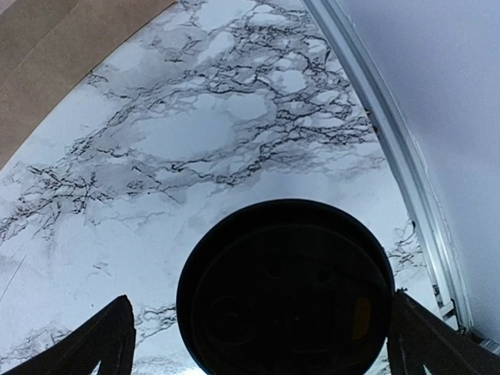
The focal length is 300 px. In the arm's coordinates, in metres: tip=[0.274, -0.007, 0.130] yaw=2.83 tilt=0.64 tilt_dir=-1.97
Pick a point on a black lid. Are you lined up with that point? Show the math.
Black lid: at (286, 287)
Where the gripper would land if lowered straight down: (259, 310)
Offset right in the image ≈ 0.011 m
Offset up in the image ≈ 0.009 m
Image right, in the arm's axes = (cos(yaw), sin(yaw)) = (cos(2.83), sin(2.83)) = (-0.952, 0.307)
Image up, in the arm's axes = (-sin(yaw), cos(yaw)) = (-0.307, -0.952)
Move = offset right × image right + offset up × image up = 0.011 × (-0.952, 0.307) + 0.009 × (-0.307, -0.952) = (-0.013, -0.005) m
Goal = tip + move = (0.274, -0.007) + (-0.013, -0.005) = (0.261, -0.012) m
Length of the move = √((-0.013)² + (-0.005)²) = 0.014 m
Lined up (within 0.02 m)? 0.014 < 0.02, so yes
